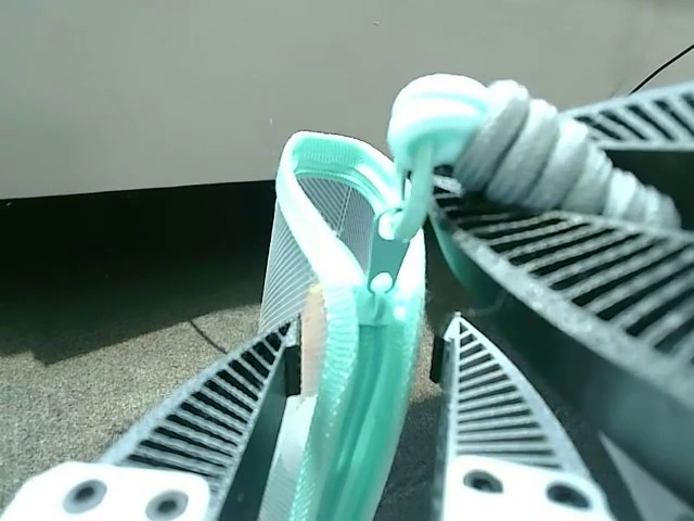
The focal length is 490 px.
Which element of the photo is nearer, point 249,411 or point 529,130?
point 529,130

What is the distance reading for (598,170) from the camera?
0.201 ft

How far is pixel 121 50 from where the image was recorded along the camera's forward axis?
1.092 feet

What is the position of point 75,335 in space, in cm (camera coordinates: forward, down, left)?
(29.9, 5.1, 15.7)

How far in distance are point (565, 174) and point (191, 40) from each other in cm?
34.2

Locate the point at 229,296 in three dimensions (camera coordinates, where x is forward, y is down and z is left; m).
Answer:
(0.342, 0.031, 0.074)

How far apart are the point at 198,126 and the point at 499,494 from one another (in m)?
0.377

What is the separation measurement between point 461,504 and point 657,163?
0.052 meters

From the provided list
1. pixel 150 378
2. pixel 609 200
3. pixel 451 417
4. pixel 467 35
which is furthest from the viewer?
pixel 467 35

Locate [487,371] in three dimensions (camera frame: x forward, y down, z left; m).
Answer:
(0.104, 0.025, -0.032)

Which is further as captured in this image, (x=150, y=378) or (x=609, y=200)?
(x=150, y=378)

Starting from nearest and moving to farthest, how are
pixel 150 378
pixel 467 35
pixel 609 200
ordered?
1. pixel 609 200
2. pixel 150 378
3. pixel 467 35

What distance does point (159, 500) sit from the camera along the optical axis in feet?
0.225

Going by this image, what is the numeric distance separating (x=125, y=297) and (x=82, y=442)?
3.61 inches

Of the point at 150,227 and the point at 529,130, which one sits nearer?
the point at 529,130

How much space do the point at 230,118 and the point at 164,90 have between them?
0.056 meters

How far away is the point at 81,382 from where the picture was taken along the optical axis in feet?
0.932

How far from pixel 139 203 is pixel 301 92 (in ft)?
0.526

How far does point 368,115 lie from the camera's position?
18.14 inches

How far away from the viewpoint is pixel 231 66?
14.70 inches

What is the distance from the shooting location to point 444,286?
1.339ft

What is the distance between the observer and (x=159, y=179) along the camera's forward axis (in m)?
0.404

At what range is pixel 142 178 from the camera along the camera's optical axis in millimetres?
398
